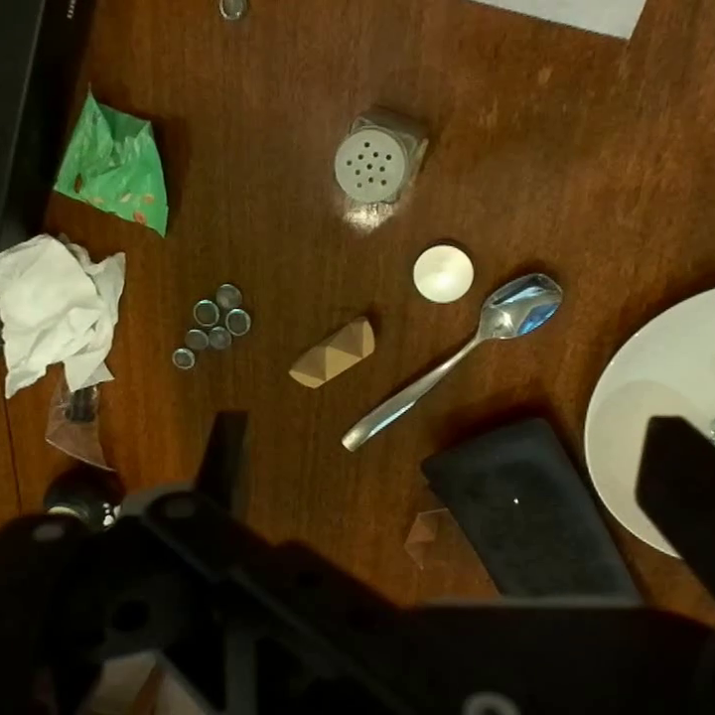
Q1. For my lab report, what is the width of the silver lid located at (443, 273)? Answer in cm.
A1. Approximately 4.2 centimetres.

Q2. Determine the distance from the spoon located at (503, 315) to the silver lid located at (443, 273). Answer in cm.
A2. ~5.1 centimetres

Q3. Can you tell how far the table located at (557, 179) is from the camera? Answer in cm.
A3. About 48.2 centimetres from the camera.

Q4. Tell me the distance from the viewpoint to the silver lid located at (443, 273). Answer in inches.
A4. Maybe 20.1 inches.

